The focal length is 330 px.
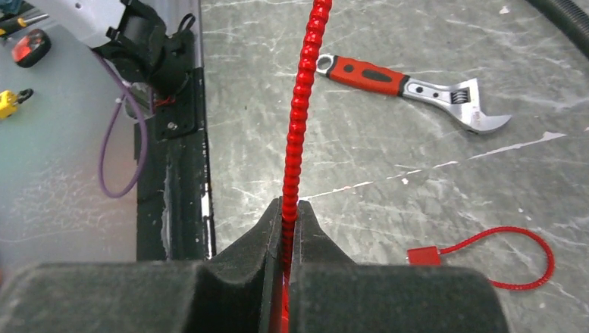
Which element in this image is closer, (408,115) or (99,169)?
(408,115)

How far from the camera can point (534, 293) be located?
0.31 metres

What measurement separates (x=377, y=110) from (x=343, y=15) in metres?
0.17

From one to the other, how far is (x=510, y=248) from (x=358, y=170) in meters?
0.18

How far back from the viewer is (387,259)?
0.37 m

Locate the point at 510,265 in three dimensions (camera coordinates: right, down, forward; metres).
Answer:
(0.221, 0.101, 0.327)

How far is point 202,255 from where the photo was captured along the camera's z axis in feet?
1.44

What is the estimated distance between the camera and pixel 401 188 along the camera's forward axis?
15.15 inches

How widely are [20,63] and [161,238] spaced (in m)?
0.53

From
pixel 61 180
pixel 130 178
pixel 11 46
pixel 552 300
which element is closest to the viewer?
pixel 552 300

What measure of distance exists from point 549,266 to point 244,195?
0.35 m

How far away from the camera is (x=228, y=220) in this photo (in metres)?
0.45

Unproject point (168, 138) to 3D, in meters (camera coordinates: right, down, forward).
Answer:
(-0.194, -0.043, 0.513)

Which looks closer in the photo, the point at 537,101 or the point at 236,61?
the point at 537,101

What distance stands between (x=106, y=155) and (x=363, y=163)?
0.42 meters

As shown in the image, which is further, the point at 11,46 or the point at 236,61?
the point at 11,46

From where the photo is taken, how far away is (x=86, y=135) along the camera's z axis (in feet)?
1.90

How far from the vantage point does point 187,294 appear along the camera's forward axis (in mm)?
33

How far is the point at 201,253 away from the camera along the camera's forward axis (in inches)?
17.39

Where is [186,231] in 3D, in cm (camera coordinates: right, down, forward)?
(-14.9, 9.0, 45.9)

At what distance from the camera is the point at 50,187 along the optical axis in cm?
56.8

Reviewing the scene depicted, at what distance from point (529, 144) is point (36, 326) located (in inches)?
17.06

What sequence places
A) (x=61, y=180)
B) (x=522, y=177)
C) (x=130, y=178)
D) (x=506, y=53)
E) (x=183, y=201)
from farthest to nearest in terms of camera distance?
1. (x=61, y=180)
2. (x=130, y=178)
3. (x=183, y=201)
4. (x=506, y=53)
5. (x=522, y=177)
